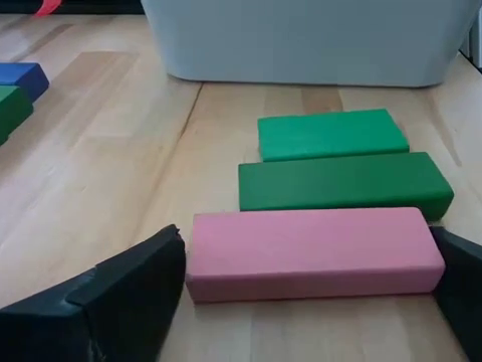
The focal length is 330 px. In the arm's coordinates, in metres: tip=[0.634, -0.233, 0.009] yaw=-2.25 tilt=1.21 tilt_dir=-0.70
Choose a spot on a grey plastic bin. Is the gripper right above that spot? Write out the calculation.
Grey plastic bin: at (303, 45)
Where the gripper would land: (306, 240)
Gap right in the image ≈ 0.005 m
Gap up in the image ≈ 0.112 m
Image right, in the arm's axes = (cos(yaw), sin(yaw)) = (cos(-2.25), sin(-2.25)) = (-0.628, -0.778)
Image up, in the arm's axes = (-sin(yaw), cos(yaw)) = (0.778, -0.628)
Move = gap right · image right + gap up · image up = 0.005 · (-0.628, -0.778) + 0.112 · (0.778, -0.628) = (0.084, -0.074) m
New position = tip + move = (0.634, -0.233) + (0.084, -0.074) = (0.718, -0.307) m
Length of the move = √(0.084² + (-0.074)²) = 0.112 m
Lined up (within 0.02 m)? 0.112 ≥ 0.02, so no
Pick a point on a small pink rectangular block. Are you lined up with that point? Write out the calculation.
Small pink rectangular block: at (313, 253)
Where the gripper would land: (306, 240)
Gap right in the image ≈ 0.001 m
Gap up in the image ≈ -0.012 m
Image right, in the arm's axes = (cos(yaw), sin(yaw)) = (cos(-2.25), sin(-2.25)) = (-0.628, -0.778)
Image up, in the arm's axes = (-sin(yaw), cos(yaw)) = (0.778, -0.628)
Move = gap right · image right + gap up · image up = 0.001 · (-0.628, -0.778) + (-0.012) · (0.778, -0.628) = (-0.010, 0.007) m
New position = tip + move = (0.634, -0.233) + (-0.010, 0.007) = (0.624, -0.226) m
Length of the move = √((-0.010)² + 0.007²) = 0.012 m
Lined up (within 0.02 m)? 0.012 < 0.02, so yes
